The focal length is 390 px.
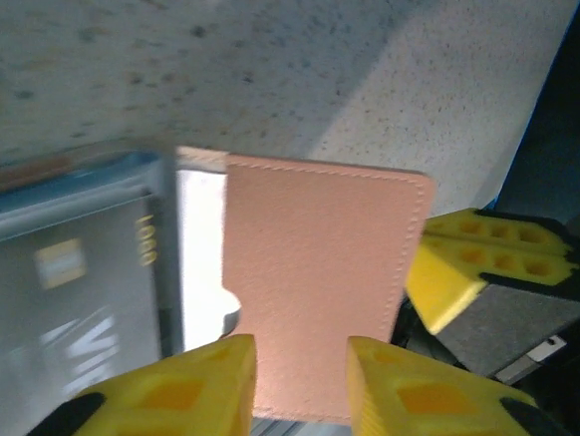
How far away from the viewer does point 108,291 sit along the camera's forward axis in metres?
0.106

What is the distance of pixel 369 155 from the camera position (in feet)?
0.705

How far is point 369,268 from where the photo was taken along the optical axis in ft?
0.417

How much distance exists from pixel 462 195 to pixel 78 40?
40.2 centimetres

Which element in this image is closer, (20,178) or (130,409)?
(130,409)

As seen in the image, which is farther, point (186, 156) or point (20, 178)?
point (186, 156)

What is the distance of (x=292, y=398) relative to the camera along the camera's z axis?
0.149 meters

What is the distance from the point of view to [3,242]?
8.2 centimetres

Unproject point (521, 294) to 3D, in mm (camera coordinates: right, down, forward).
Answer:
(82, 27, 136)

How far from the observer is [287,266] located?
0.128 metres

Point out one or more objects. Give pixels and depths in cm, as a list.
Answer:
- silver-grey credit card [67, 293]: 9.7 cm

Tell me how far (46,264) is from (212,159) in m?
0.052

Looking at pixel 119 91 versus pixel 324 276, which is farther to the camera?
pixel 324 276

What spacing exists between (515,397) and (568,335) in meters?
0.112

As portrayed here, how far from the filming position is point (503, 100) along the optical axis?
1.259ft

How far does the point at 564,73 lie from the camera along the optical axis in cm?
52.4

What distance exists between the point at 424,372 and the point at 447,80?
0.234m

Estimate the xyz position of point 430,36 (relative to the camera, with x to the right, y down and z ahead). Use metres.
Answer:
(0.078, -0.101, 0.212)
